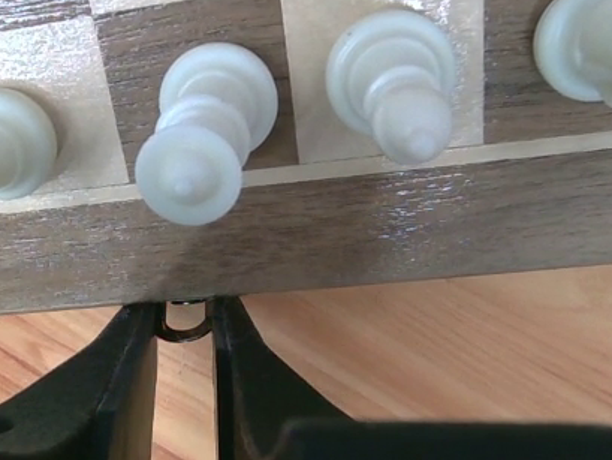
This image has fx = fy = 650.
Please report the distance between the lens and the spot at (117, 219). Answer in a sentence. It's 117 millimeters away.
What is the distance between the camera and the spot at (521, 200)? Answer in a sentence. I'd estimate 117 millimeters.
Which is at less depth: the spot at (510, 279) or the spot at (90, 11)? Answer in a sentence. Pretty sure it's the spot at (90, 11).
What is the distance between the spot at (90, 11) and the spot at (252, 247), measured point to point? Tell me briefly. Around 50 millimeters, point to point.
